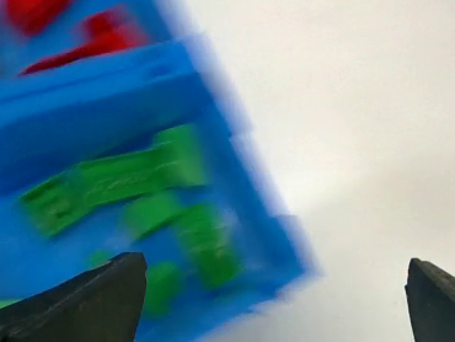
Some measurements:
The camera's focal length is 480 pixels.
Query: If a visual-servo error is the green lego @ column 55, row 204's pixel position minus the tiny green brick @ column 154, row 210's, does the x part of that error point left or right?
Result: left
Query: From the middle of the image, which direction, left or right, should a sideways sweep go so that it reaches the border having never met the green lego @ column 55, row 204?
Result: right
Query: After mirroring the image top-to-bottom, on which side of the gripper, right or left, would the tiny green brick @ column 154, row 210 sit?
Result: left
